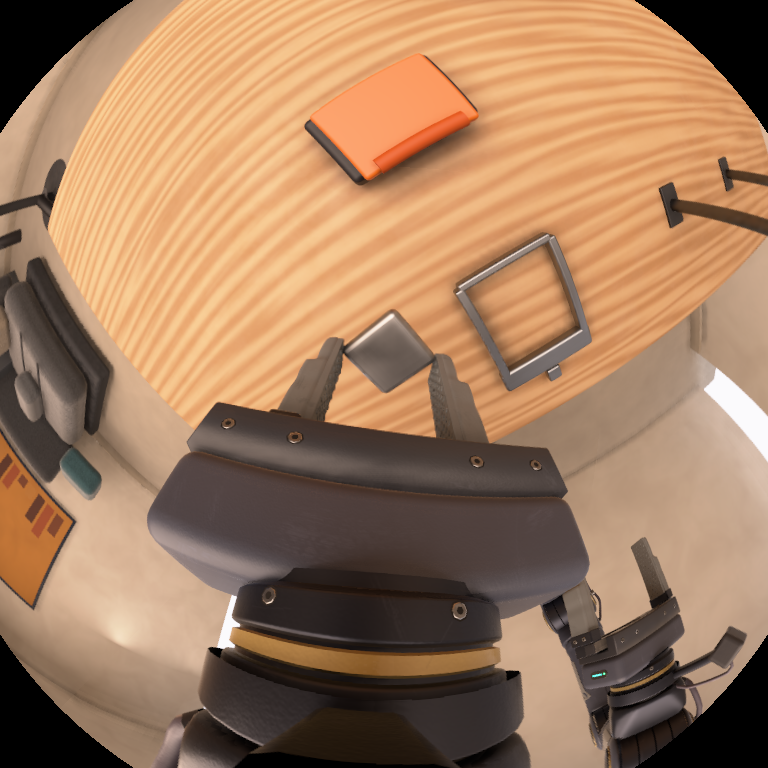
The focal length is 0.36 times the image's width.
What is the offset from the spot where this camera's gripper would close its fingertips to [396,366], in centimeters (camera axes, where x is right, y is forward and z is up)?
(0.5, -0.7, -0.4)

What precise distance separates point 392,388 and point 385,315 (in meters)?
0.045

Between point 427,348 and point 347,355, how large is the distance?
45 mm

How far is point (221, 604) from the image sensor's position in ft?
6.533

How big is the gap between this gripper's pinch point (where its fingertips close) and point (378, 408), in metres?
0.209

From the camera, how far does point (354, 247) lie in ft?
0.845

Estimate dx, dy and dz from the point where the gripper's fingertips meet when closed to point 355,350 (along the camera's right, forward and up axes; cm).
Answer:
(-1.8, -1.1, 0.4)

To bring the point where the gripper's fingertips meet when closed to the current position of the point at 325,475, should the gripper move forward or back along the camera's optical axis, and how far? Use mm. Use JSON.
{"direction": "back", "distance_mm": 101}

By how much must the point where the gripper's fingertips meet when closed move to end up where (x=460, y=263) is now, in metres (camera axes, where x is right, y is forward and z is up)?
(0.077, 0.098, 0.111)

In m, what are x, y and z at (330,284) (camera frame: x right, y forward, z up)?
(-0.057, 0.280, 0.107)

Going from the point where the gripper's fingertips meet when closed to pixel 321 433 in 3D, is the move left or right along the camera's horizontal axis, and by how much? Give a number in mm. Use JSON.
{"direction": "left", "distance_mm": 19}

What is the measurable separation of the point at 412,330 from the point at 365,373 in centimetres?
3.7

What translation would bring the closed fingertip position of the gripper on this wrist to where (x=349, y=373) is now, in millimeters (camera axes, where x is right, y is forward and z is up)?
(-45, 176, -1)

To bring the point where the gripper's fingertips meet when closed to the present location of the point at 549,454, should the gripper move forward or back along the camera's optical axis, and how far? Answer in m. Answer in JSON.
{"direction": "back", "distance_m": 0.085}

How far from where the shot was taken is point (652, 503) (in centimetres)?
102.1

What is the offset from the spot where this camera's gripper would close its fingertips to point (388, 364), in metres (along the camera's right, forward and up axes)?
(0.000, -0.007, -0.003)

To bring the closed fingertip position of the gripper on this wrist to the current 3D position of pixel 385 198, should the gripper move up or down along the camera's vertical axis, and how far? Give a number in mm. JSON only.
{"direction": "up", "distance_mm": 167}

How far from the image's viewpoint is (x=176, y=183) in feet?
0.666

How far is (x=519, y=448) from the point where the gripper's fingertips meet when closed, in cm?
10.0

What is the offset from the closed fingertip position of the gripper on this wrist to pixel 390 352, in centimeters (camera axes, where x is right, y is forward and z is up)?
(0.1, -1.2, 0.3)
